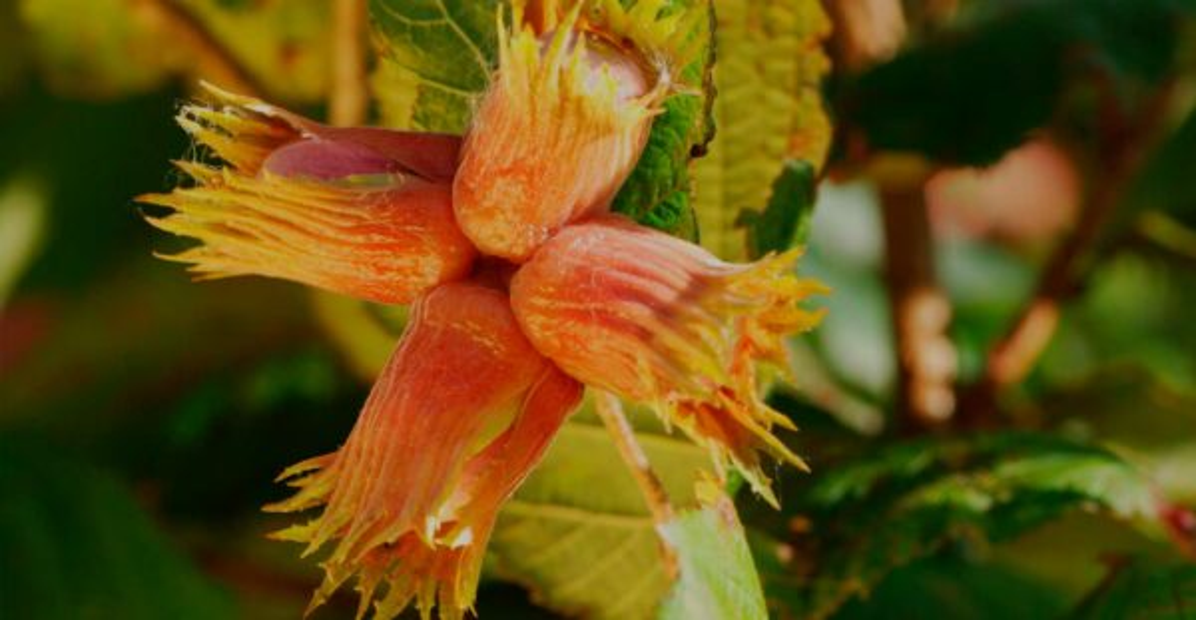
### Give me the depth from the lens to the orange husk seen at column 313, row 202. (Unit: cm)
28.9

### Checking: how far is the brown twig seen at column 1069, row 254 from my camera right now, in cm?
45.5

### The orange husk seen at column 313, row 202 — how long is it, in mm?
37

